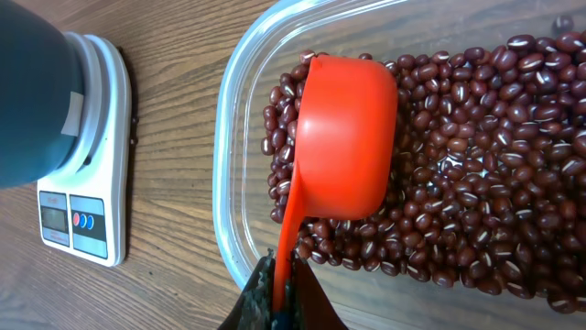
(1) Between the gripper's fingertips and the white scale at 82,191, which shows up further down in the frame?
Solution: The gripper's fingertips.
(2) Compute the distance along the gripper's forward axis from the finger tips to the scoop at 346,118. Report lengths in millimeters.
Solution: 21 millimeters.
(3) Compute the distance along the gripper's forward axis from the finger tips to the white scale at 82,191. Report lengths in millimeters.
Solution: 169 millimeters.
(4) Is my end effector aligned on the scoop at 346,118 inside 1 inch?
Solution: No.
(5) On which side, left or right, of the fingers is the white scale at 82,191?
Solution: Left.
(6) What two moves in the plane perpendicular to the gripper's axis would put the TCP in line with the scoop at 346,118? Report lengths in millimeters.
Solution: 18 millimeters right and 44 millimeters up.
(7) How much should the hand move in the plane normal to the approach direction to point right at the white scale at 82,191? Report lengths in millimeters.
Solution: 197 millimeters left and 68 millimeters down.
